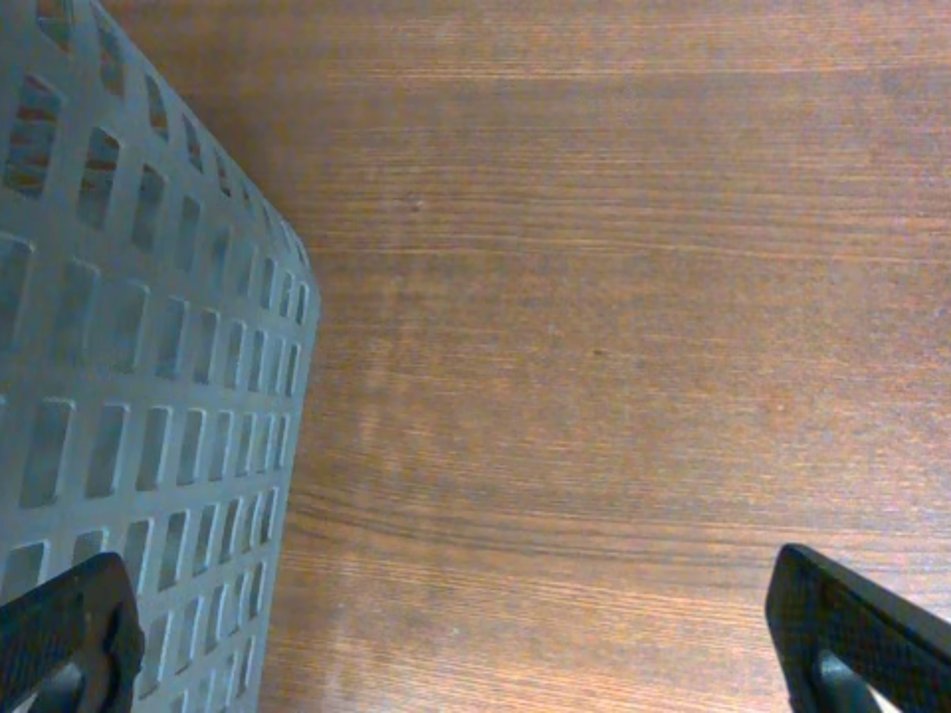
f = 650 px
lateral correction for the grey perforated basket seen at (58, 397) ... Left.
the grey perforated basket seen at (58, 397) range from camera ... 16 centimeters.
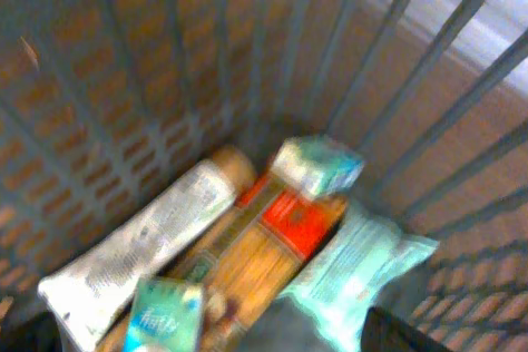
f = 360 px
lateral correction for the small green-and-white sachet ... Left.
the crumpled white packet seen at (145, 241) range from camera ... 32 centimeters.
